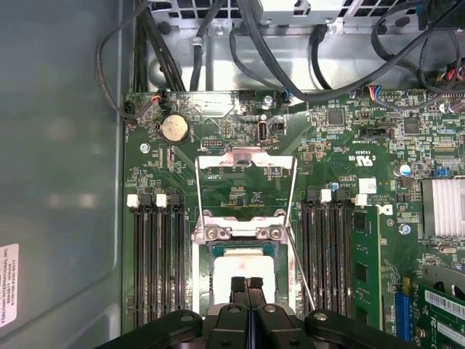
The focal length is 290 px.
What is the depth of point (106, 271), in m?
0.193
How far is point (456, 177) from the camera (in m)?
0.211
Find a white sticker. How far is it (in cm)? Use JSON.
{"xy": [367, 185], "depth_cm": 21.6}
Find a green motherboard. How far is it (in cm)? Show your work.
Location: (189, 156)
Edges: (124, 212), (423, 219)
Apparent size = √((423 − 124)² + (219 − 212)²) = 299 px
Actual size ≈ 22.4 cm
Depth = focal length × actual size / apparent size = 290 × 22.4 / 299 = 21.7 cm
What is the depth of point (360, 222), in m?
0.196
